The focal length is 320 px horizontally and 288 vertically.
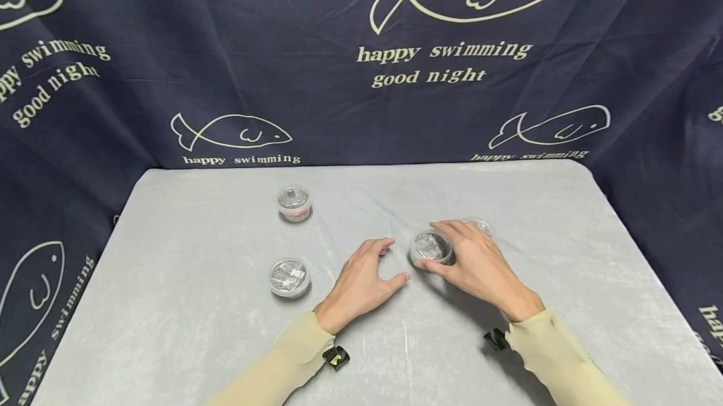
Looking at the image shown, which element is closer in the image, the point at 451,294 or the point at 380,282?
the point at 380,282

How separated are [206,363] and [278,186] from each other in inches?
15.10

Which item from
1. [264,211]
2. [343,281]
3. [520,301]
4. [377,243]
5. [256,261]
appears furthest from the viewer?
[264,211]

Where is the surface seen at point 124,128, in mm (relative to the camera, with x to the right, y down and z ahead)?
(-464, -162, 592)

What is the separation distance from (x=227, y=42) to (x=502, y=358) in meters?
0.653

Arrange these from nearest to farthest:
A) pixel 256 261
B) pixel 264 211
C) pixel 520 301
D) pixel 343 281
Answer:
pixel 520 301 < pixel 343 281 < pixel 256 261 < pixel 264 211

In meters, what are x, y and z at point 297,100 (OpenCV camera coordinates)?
(-0.109, -0.193, 0.531)

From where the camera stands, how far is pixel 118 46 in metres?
0.442

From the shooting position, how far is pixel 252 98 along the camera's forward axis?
1.732 ft

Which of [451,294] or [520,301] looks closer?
[520,301]

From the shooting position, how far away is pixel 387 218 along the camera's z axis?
0.654 meters

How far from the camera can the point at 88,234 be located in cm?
55.1

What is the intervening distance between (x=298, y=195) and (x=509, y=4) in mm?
456

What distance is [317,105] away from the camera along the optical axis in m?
0.544

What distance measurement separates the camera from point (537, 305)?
43.0 centimetres

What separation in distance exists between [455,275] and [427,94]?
327mm

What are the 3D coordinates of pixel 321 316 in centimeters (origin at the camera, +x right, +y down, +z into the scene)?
(-5.6, 17.2, 44.6)

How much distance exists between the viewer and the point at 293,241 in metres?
0.617

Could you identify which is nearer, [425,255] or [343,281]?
[343,281]

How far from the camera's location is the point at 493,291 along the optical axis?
1.459 ft

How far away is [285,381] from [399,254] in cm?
29.2

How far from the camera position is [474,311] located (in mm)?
558

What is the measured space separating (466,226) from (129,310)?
58.0cm
